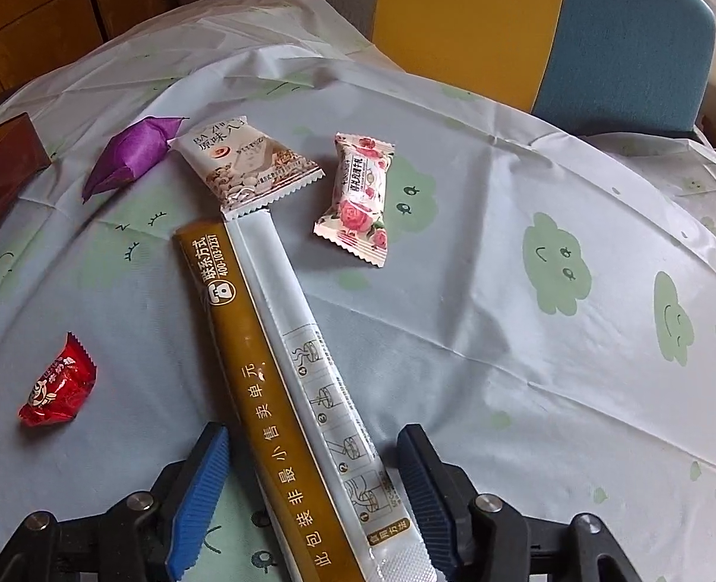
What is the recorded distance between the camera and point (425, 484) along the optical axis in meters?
0.089

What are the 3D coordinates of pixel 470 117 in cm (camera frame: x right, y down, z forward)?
(8.6, -13.0, 24.2)

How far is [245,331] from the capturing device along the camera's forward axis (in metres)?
0.123

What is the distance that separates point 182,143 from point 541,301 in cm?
20.7

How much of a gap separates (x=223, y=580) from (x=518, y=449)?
0.115 meters

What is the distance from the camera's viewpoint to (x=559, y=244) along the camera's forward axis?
0.599ft

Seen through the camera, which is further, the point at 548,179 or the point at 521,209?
the point at 548,179

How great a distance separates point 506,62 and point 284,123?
0.661m

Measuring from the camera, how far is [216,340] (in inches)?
4.82

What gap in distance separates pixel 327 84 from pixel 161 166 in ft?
0.431

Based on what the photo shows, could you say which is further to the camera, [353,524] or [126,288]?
[126,288]

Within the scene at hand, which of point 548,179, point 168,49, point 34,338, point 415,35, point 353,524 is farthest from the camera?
point 415,35

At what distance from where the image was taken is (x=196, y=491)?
0.243 ft

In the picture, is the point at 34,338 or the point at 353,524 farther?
the point at 34,338

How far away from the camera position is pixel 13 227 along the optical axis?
159mm

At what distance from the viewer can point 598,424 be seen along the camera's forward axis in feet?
0.419

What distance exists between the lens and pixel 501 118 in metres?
0.251

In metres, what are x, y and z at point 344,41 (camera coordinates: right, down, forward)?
(-0.008, -0.471, 0.572)

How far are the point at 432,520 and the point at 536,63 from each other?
82.2 cm

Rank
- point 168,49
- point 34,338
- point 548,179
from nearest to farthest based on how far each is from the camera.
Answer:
point 34,338
point 548,179
point 168,49

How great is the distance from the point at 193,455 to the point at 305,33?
54.2cm

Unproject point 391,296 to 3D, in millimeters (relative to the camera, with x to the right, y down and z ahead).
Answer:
(14, 2, 151)

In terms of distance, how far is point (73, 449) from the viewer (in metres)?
0.098
